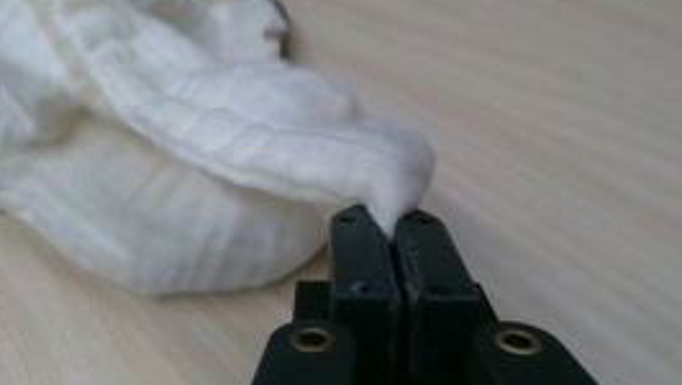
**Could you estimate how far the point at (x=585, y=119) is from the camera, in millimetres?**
It's 211mm away.

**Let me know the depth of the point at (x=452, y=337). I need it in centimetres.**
It's about 7.4cm away.

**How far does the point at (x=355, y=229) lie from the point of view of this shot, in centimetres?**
That's 9.6cm.

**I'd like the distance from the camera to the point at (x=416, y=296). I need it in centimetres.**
7.5cm from the camera.

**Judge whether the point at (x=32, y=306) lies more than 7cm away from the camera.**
yes

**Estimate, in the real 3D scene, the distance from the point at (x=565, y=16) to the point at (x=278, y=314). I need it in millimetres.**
They're about 182mm apart.

